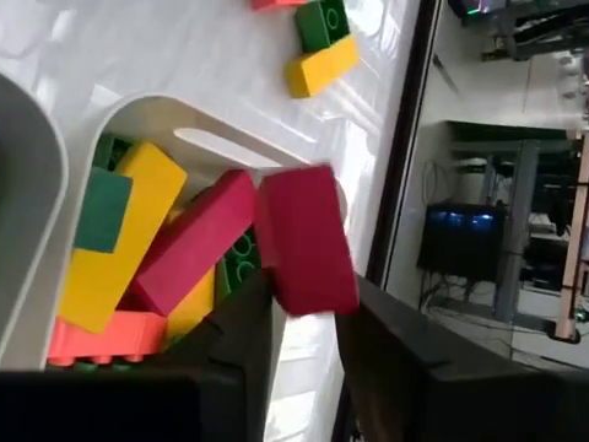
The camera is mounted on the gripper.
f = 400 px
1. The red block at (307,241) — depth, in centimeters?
Looks like 8.3 centimeters.
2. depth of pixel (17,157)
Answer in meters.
That's 0.111 meters.
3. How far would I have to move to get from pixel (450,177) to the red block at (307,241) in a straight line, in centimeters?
Estimated: 369.5 centimeters.
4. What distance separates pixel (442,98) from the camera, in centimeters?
Roughly 323.6 centimeters.
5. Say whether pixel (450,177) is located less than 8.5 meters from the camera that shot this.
yes
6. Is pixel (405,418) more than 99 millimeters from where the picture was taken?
no
